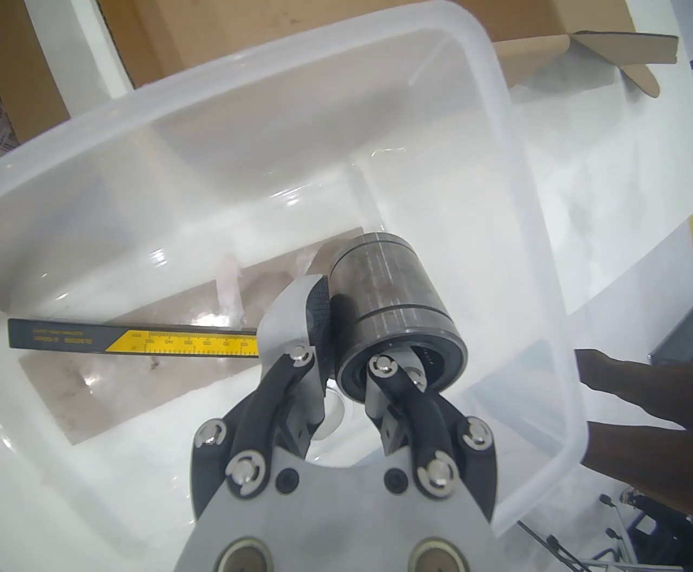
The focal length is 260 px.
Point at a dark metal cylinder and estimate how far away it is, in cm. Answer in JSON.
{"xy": [390, 304], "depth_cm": 10.1}
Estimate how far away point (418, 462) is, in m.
0.061
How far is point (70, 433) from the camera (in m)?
0.141
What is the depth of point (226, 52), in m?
0.141
